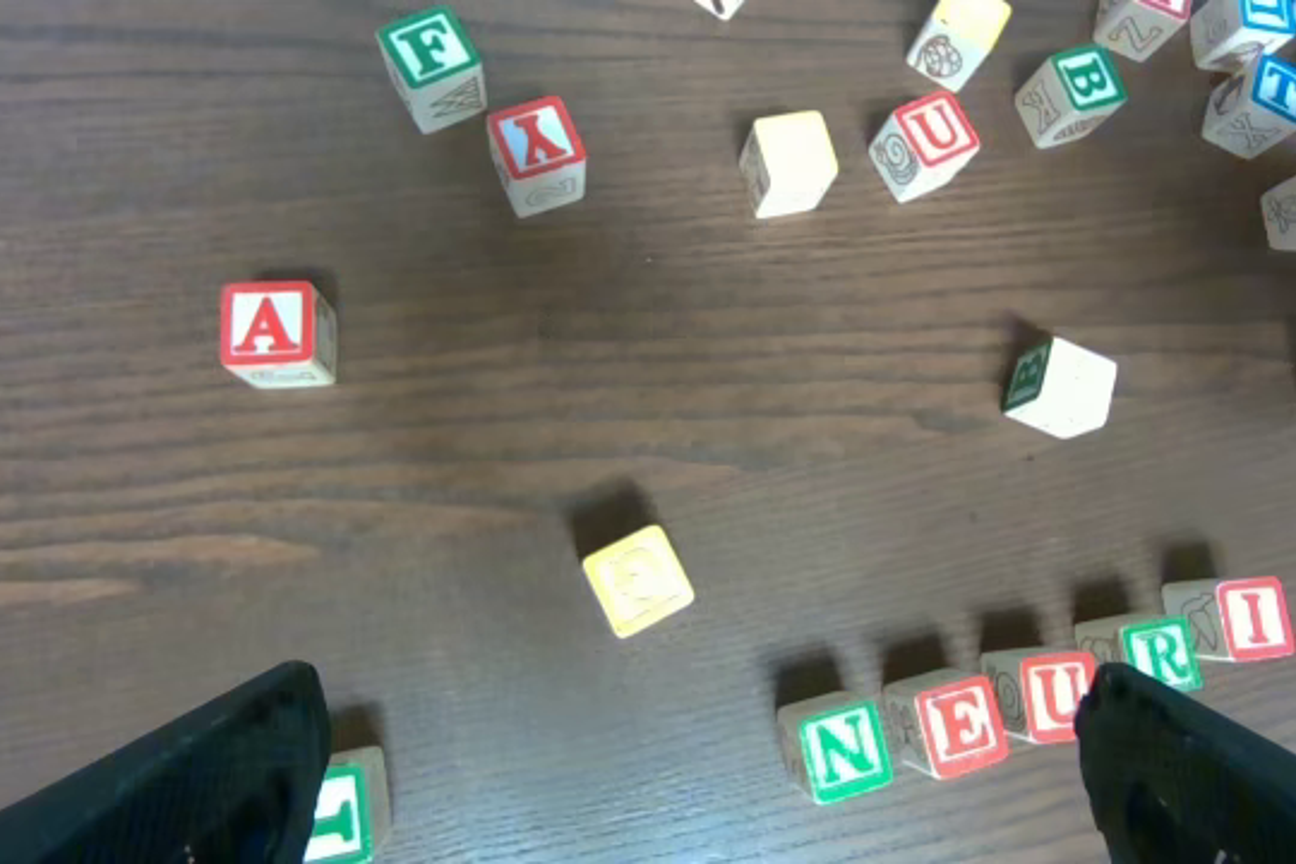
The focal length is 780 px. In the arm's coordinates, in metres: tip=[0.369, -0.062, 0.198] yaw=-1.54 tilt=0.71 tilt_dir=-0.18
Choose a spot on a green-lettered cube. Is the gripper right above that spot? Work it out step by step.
Green-lettered cube: pixel (433, 58)
Going straight down, the gripper lands at: (594, 650)
Gap right in the image ~ -0.072 m
Gap up in the image ~ 0.219 m
Image right, in the arm's axes = (cos(yaw), sin(yaw)) = (cos(-1.54), sin(-1.54)) = (0.031, -1.000)
Image up, in the arm's axes = (-sin(yaw), cos(yaw)) = (1.000, 0.031)
Move = gap right * image right + gap up * image up = -0.072 * (0.031, -1.000) + 0.219 * (1.000, 0.031) = (0.217, 0.079) m
New position = tip + move = (0.369, -0.062) + (0.217, 0.079) = (0.586, 0.017) m
Distance to move = sqrt(0.217**2 + 0.079**2) = 0.231 m
Lined up (within 0.02 m)? 0.231 >= 0.02, so no
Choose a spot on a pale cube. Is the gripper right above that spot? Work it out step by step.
Pale cube: pixel (1066, 375)
Going straight down, the gripper lands at: (594, 650)
Gap right in the image ~ 0.183 m
Gap up in the image ~ 0.109 m
Image right, in the arm's axes = (cos(yaw), sin(yaw)) = (cos(-1.54), sin(-1.54)) = (0.031, -1.000)
Image up, in the arm's axes = (-sin(yaw), cos(yaw)) = (1.000, 0.031)
Move = gap right * image right + gap up * image up = 0.183 * (0.031, -1.000) + 0.109 * (1.000, 0.031) = (0.115, -0.180) m
New position = tip + move = (0.369, -0.062) + (0.115, -0.180) = (0.484, -0.242) m
Distance to move = sqrt(0.115**2 + (-0.180)**2) = 0.214 m
Lined up (within 0.02 m)? 0.214 >= 0.02, so no
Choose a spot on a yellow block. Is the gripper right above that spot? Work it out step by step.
Yellow block: pixel (639, 584)
Going straight down, the gripper lands at: (594, 650)
Gap right in the image ~ 0.013 m
Gap up in the image ~ 0.024 m
Image right, in the arm's axes = (cos(yaw), sin(yaw)) = (cos(-1.54), sin(-1.54)) = (0.031, -1.000)
Image up, in the arm's axes = (-sin(yaw), cos(yaw)) = (1.000, 0.031)
Move = gap right * image right + gap up * image up = 0.013 * (0.031, -1.000) + 0.024 * (1.000, 0.031) = (0.024, -0.012) m
New position = tip + move = (0.369, -0.062) + (0.024, -0.012) = (0.393, -0.074) m
Distance to move = sqrt(0.024**2 + (-0.012)**2) = 0.027 m
Lined up (within 0.02 m)? 0.027 >= 0.02, so no
